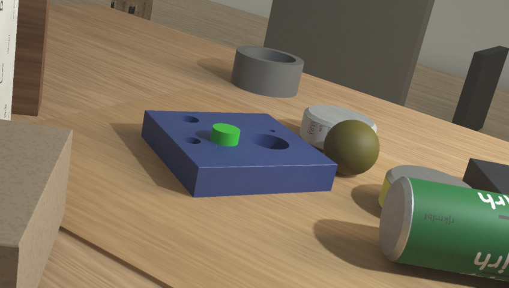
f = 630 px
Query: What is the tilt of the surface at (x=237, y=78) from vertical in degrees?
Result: 0
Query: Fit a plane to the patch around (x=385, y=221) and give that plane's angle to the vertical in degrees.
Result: 0
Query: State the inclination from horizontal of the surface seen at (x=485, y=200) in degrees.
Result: 16
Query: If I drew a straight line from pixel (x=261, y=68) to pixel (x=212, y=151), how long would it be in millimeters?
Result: 334
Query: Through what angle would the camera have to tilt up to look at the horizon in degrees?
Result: 20
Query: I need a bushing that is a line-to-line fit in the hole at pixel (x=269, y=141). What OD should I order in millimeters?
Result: 40
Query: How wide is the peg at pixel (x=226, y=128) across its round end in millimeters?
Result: 26
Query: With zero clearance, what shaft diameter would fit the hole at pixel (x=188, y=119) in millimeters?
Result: 20
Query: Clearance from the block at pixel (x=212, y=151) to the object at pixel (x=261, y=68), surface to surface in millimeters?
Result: 183
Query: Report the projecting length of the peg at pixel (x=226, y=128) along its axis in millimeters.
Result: 13
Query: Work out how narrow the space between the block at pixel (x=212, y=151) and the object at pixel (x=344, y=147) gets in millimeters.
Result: 16
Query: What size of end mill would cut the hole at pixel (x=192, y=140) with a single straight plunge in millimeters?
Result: 16
